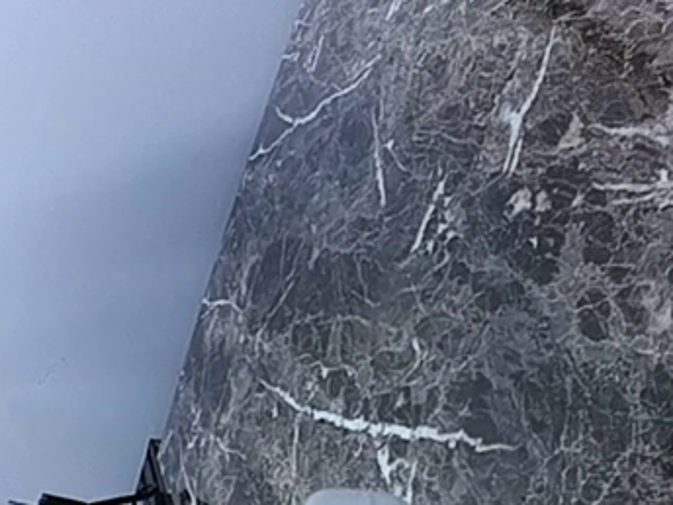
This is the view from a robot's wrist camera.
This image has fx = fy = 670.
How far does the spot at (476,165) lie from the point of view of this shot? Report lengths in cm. The spot at (476,165) sits about 30 centimetres away.
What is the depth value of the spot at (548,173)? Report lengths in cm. The depth is 25 centimetres.
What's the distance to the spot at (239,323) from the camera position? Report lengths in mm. Estimated at 567 millimetres.
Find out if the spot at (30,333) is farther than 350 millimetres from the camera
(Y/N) Y.
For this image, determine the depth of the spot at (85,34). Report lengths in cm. Estimated at 68 centimetres.
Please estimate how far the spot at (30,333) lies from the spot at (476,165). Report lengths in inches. Looks like 23 inches.
